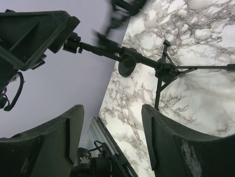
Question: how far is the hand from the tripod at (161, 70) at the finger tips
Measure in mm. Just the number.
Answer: 167

